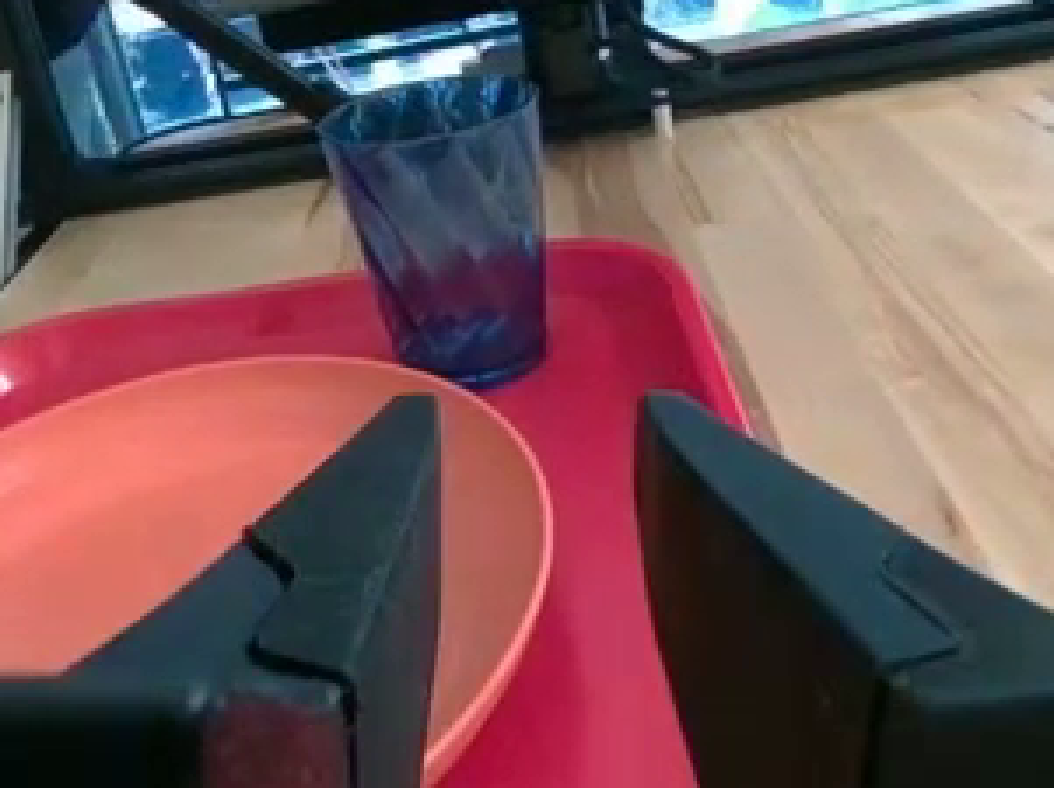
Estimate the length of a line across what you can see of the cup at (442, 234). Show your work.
True size ≈ 7.1 cm
Edges: (362, 239), (540, 228)
Size in the image = √((540 − 362)² + (239 − 228)²) = 178 px
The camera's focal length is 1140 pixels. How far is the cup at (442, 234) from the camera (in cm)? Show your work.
Distance = focal length × true size ÷ size in the image = 1140 × 7.1 ÷ 178 = 45.5 cm
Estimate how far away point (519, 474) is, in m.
0.36
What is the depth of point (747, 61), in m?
0.79
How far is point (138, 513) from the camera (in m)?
0.43
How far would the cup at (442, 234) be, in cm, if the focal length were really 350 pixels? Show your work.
Distance = focal length × true size ÷ size in the image = 350 × 7.1 ÷ 178 = 14.0 cm
